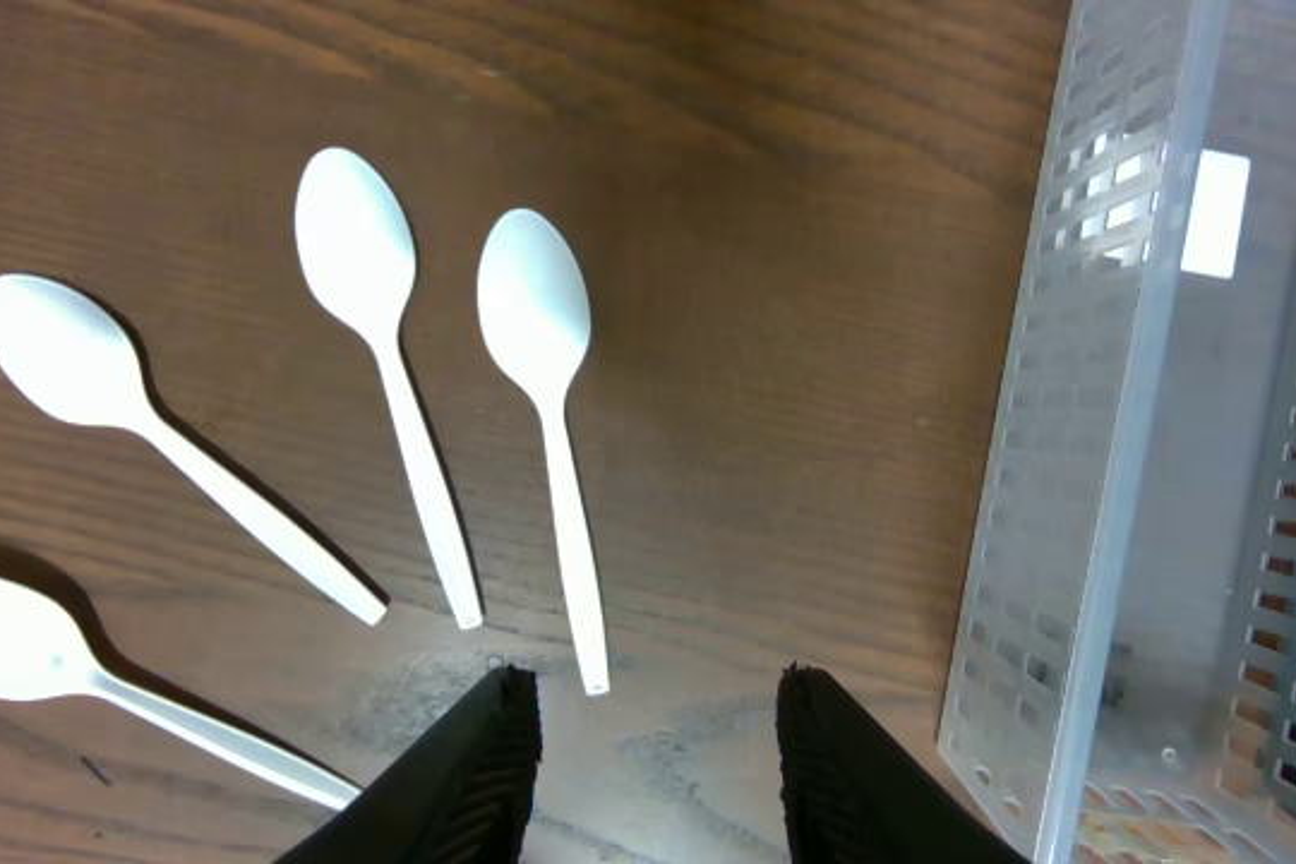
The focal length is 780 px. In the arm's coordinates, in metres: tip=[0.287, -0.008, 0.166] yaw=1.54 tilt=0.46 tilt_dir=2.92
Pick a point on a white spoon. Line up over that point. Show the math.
White spoon: at (351, 226)
Where the gripper would land: (598, 525)
Offset right in the image ~ -0.084 m
Offset up in the image ~ 0.101 m
Image right, in the arm's axes = (cos(yaw), sin(yaw)) = (cos(1.54), sin(1.54)) = (0.031, 1.000)
Image up, in the arm's axes = (-sin(yaw), cos(yaw)) = (-1.000, 0.031)
Move = offset right * image right + offset up * image up = -0.084 * (0.031, 1.000) + 0.101 * (-1.000, 0.031) = (-0.104, -0.081) m
New position = tip + move = (0.287, -0.008) + (-0.104, -0.081) = (0.183, -0.089) m
Distance to move = sqrt((-0.104)**2 + (-0.081)**2) = 0.132 m
Lined up before moving (within 0.02 m)? 0.132 >= 0.02, so no
